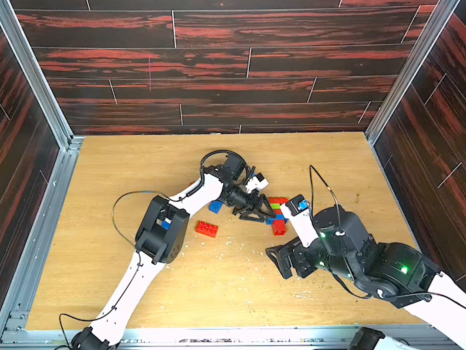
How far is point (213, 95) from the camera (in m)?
1.10
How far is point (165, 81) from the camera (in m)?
1.05
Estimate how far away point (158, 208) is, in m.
0.69
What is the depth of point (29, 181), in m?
1.01
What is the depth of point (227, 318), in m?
0.83
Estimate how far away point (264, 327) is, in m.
0.82
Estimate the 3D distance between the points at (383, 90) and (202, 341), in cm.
97.8
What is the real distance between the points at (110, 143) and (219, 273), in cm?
65.1
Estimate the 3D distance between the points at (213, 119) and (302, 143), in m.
0.35
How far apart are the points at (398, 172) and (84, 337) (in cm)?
107.1
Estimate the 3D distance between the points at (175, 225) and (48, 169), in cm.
71.5
